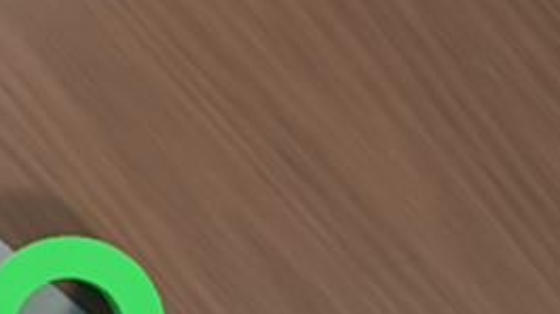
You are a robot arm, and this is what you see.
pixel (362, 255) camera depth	27 centimeters
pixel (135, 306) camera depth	22 centimeters
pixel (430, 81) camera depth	28 centimeters
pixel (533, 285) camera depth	28 centimeters
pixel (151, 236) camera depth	24 centimeters
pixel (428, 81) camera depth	28 centimeters
